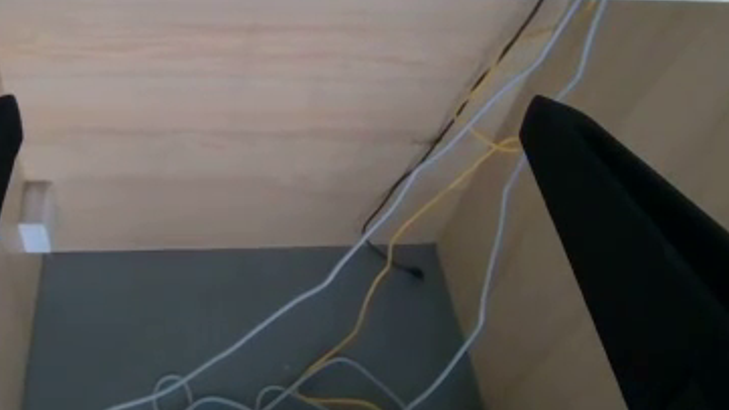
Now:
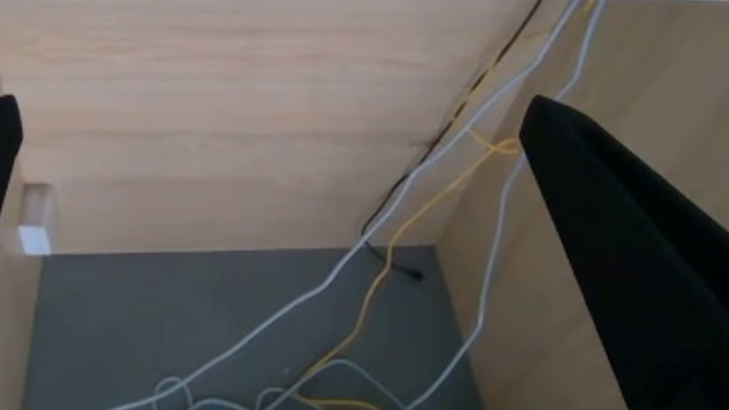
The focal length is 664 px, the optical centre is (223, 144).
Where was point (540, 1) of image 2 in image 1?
[541, 0]
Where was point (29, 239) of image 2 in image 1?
[29, 237]
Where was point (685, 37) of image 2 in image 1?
[689, 36]
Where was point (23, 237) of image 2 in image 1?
[23, 235]
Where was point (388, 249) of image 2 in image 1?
[389, 247]
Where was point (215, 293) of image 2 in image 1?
[215, 292]
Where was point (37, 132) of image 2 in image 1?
[38, 130]
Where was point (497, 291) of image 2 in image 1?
[498, 291]
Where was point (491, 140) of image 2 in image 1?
[493, 139]
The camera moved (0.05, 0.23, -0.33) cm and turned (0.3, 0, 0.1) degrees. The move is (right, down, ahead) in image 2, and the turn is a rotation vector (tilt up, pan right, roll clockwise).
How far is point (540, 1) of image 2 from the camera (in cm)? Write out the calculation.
Same point in image 1: (541, 0)
Lens distortion: small
With the camera's turn undone = (541, 0) rotated by (-0.3, 0, -0.1) degrees = (540, 3)
Shift in y = 3 − 1 = 2 px, too small to triangulate
Estimated depth ≈ 83.7 cm
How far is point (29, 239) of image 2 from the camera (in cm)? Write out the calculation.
Same point in image 1: (29, 237)
Lens distortion: small
With the camera's turn undone = (29, 237) rotated by (-0.3, 0, -0.1) degrees = (29, 241)
Shift in y = 241 − 239 = 2 px, too small to triangulate
Estimated depth ≈ 100.5 cm
